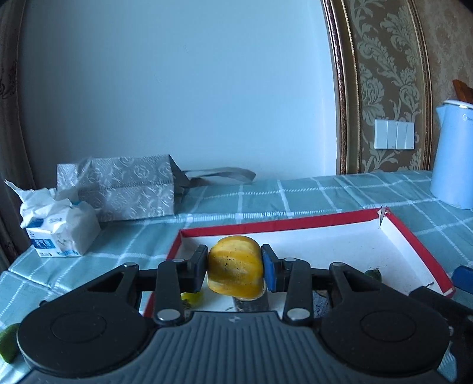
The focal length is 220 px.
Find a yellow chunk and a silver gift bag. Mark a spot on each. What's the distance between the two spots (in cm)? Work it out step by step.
Yellow chunk: pixel (235, 263), depth ≈ 12.5 cm
Silver gift bag: pixel (124, 188), depth ≈ 40.3 cm
Offset in the image plane ≈ 22.7 cm
Depth offset = 40.3 − 12.5 = 27.8 cm
Straight-line distance = √(offset in the image plane² + depth offset²) = √(22.7² + 27.8²) = 35.9 cm
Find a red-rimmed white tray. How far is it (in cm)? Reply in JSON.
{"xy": [354, 239], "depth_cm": 28.1}
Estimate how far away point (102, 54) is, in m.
0.55
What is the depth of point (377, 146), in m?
0.55
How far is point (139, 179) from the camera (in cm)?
40.2
